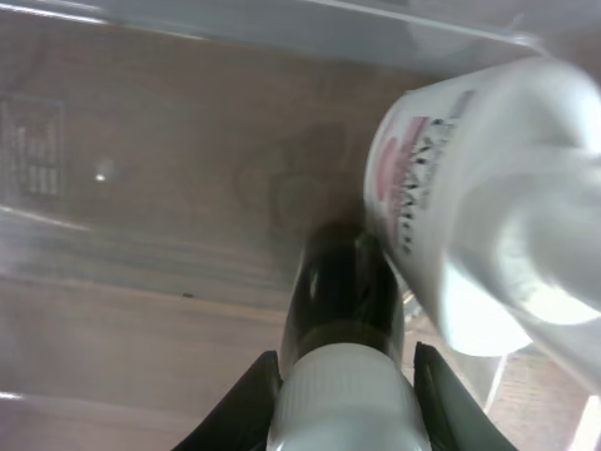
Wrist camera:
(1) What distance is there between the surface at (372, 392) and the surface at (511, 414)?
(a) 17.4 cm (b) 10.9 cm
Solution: a
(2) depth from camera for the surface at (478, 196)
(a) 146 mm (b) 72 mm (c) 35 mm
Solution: b
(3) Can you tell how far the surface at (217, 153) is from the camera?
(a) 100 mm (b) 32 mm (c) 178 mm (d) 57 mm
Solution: c
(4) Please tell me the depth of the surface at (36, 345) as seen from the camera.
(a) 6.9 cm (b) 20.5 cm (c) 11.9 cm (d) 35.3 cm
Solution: b
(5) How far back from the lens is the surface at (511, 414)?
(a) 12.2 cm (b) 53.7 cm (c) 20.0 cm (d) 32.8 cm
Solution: c
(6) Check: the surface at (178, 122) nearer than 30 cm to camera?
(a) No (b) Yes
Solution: b
